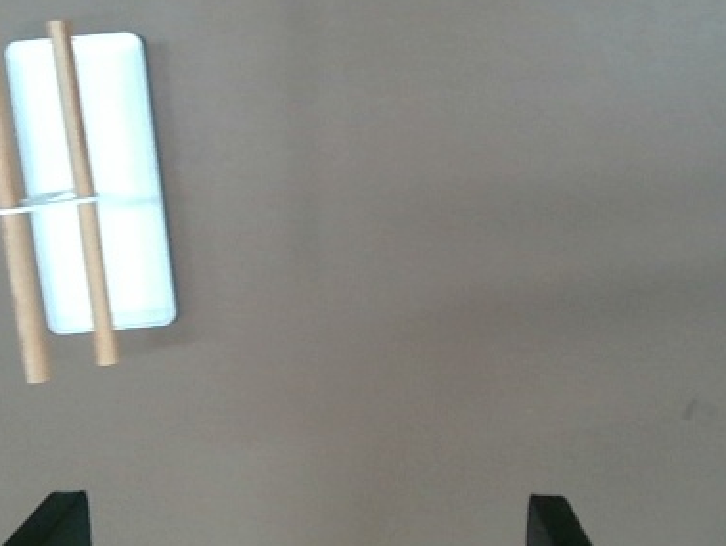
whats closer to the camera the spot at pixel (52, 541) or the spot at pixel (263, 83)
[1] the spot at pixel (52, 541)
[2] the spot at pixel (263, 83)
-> [1] the spot at pixel (52, 541)
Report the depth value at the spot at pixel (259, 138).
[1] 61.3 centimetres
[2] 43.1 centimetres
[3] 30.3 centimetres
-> [1] 61.3 centimetres
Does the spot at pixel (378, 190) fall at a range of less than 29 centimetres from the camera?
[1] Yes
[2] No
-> [2] No
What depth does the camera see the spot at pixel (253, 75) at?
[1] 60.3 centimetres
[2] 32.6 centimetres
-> [1] 60.3 centimetres
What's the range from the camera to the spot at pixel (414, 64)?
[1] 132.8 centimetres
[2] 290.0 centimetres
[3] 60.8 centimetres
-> [3] 60.8 centimetres
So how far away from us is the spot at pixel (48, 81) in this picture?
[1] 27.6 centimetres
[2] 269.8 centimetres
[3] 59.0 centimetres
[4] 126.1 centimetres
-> [3] 59.0 centimetres
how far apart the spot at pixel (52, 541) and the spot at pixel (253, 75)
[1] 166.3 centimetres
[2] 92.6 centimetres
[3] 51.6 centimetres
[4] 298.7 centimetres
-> [3] 51.6 centimetres
